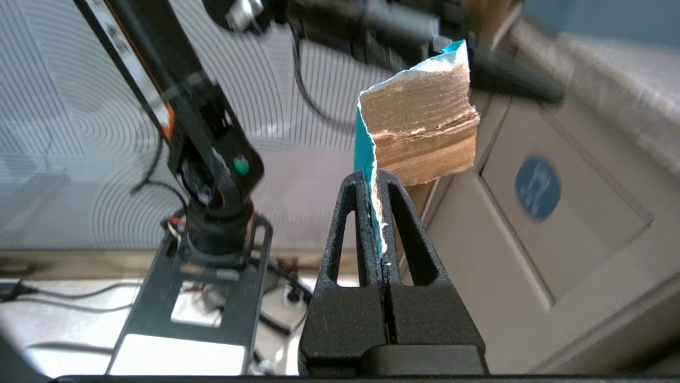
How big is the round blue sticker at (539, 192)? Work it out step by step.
True size ≈ 10.2 cm
Opposite edges: (525, 160), (550, 215)
Size in pixels = √((550 − 525)² + (215 − 160)²) = 60 px
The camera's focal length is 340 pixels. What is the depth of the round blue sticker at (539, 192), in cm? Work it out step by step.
Distance = focal length × true size ÷ size in pixels = 340 × 10.2 ÷ 60 = 57.8 cm
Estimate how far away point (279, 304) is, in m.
1.061
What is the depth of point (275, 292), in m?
1.083
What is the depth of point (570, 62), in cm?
44.7
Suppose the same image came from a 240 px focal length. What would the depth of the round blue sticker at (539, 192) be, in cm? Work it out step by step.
Distance = focal length × true size ÷ size in pixels = 240 × 10.2 ÷ 60 = 40.8 cm
